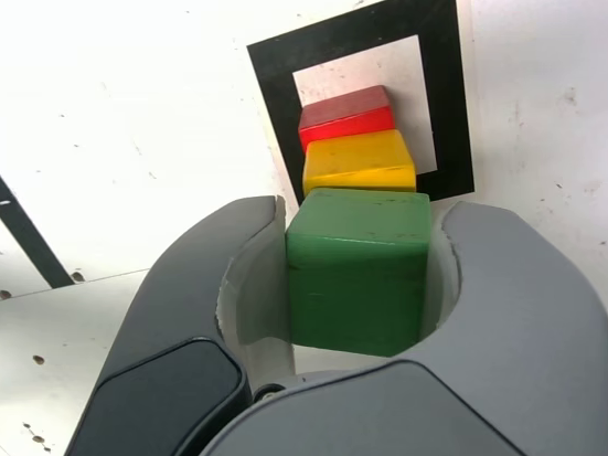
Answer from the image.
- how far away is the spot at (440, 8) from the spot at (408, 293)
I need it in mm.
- 146mm
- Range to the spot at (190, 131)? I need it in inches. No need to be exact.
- 9in
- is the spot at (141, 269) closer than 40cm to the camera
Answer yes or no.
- yes
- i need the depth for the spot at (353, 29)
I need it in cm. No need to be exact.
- 21cm
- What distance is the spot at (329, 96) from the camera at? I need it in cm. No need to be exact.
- 22cm
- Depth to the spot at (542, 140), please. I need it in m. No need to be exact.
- 0.23m
